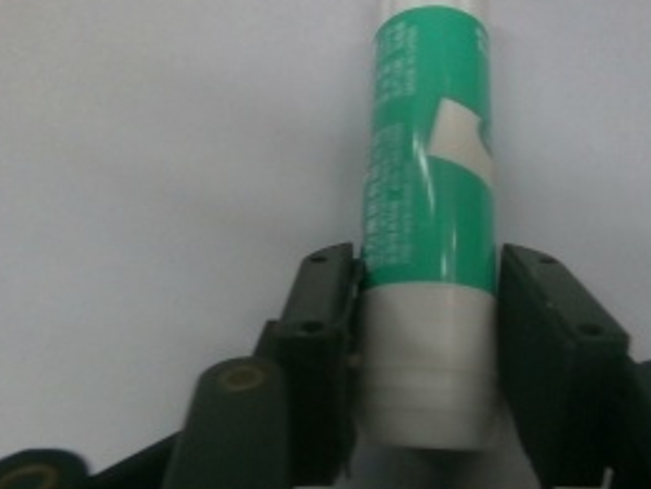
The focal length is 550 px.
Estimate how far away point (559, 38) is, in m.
0.133
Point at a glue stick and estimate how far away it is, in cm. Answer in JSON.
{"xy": [426, 377], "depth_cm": 7.5}
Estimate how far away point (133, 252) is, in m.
0.116
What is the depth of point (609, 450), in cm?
6.8
